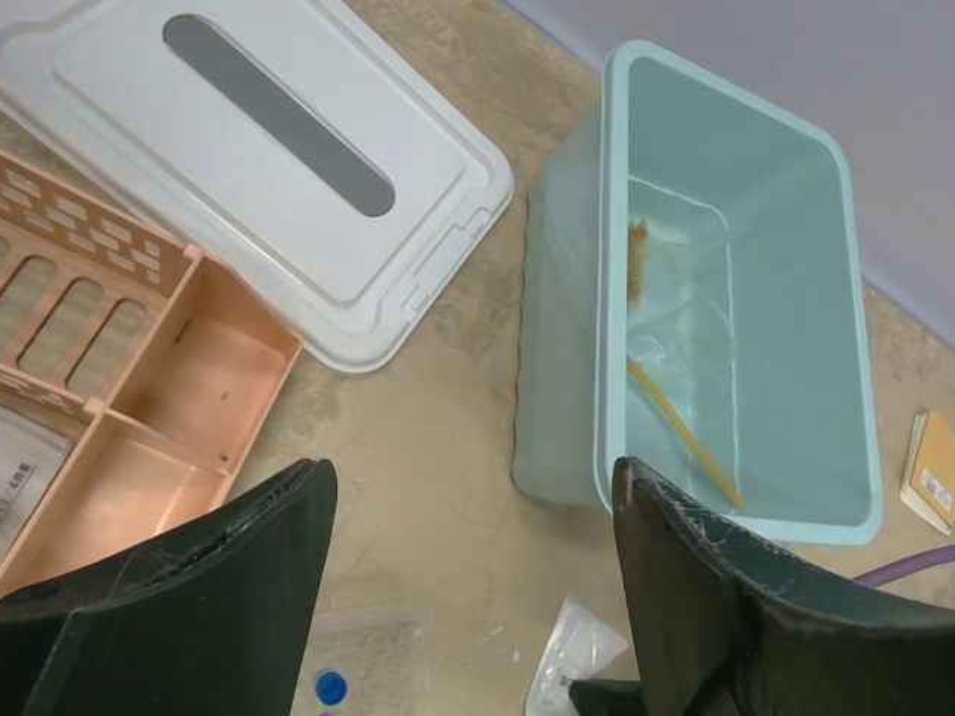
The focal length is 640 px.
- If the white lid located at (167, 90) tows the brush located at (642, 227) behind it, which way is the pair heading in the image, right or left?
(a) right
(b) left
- b
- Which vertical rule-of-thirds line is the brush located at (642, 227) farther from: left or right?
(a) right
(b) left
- b
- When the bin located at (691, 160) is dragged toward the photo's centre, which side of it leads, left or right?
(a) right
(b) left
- b
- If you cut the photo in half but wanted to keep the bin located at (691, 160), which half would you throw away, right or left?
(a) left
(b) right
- a
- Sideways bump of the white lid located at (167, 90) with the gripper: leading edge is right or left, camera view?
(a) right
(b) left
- b
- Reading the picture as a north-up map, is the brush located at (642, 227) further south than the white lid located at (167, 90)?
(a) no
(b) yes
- b
